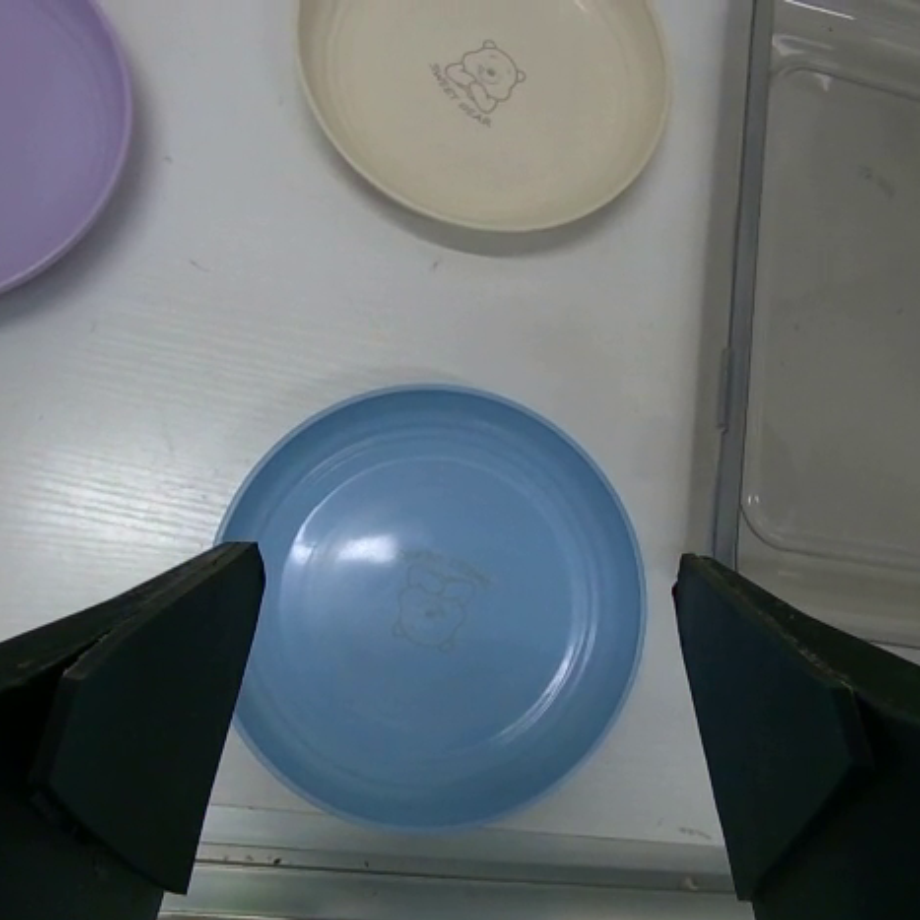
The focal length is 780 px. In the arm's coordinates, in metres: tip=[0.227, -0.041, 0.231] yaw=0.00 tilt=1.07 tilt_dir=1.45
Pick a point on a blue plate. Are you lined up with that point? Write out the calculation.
Blue plate: pixel (432, 613)
Going straight down, the gripper lands at: (382, 597)
Error right in the picture ≈ 0.024 m
Error up in the picture ≈ -0.007 m
Picture right, in the arm's axes = (cos(yaw), sin(yaw)) = (cos(0.00), sin(0.00)) = (1.000, 0.000)
Picture up, in the arm's axes = (-sin(yaw), cos(yaw)) = (0.000, 1.000)
Move = error right * picture right + error up * picture up = 0.024 * (1.000, 0.000) + (-0.007) * (0.000, 1.000) = (0.024, -0.007) m
Target = tip + move = (0.227, -0.041) + (0.024, -0.007) = (0.251, -0.048) m
Length of the move = sqrt(0.024^2 + (-0.007)^2) = 0.025 m
Lined up (within 0.02 m)? 0.025 >= 0.02, so no
